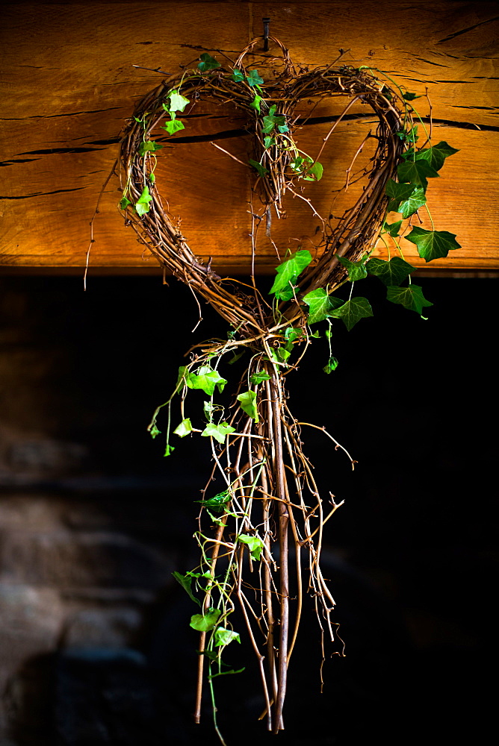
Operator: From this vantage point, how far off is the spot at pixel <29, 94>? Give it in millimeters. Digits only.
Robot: 767
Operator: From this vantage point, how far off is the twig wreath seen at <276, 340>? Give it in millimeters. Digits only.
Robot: 660
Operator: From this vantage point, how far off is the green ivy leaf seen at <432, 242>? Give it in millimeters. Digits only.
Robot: 659
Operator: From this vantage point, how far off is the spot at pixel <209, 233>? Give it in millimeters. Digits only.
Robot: 743
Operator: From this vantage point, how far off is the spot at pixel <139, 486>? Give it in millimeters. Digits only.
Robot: 935
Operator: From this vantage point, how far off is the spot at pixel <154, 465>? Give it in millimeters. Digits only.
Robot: 936
